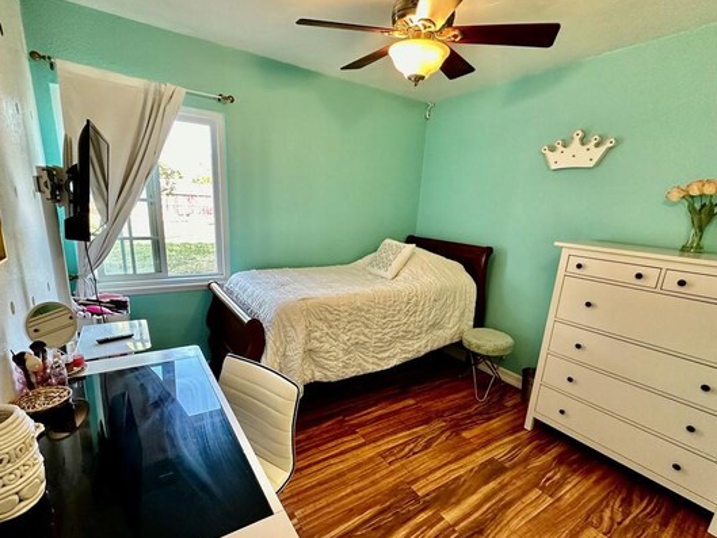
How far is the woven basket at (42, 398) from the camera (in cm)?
104.1
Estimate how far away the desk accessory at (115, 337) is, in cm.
171.0
